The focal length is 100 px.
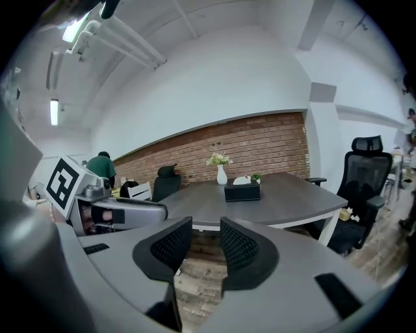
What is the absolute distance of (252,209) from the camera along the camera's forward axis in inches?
17.38

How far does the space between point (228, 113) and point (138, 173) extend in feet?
5.755

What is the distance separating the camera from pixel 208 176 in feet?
4.018

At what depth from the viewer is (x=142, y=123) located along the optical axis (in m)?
1.292

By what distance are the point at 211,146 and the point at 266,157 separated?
65.6 centimetres

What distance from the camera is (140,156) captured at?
1.533 m

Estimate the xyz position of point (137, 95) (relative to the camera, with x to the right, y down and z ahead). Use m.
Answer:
(-1.238, -1.299, 1.279)

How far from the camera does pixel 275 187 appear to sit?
62.0 centimetres

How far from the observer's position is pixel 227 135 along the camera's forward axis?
1.097m

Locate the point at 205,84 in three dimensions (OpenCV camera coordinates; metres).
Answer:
(-0.017, -1.002, 0.956)

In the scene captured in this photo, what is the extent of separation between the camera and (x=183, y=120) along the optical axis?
3.577 ft

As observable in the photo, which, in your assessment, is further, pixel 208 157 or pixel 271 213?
pixel 208 157

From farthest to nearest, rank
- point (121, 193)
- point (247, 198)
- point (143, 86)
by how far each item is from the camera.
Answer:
point (143, 86) → point (121, 193) → point (247, 198)

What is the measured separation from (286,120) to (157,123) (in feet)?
5.341

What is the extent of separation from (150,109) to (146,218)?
1.644 meters

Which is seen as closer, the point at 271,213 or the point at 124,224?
the point at 124,224

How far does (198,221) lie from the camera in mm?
430

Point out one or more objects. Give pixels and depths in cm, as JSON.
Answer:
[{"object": "box", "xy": [242, 192], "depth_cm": 53.6}]
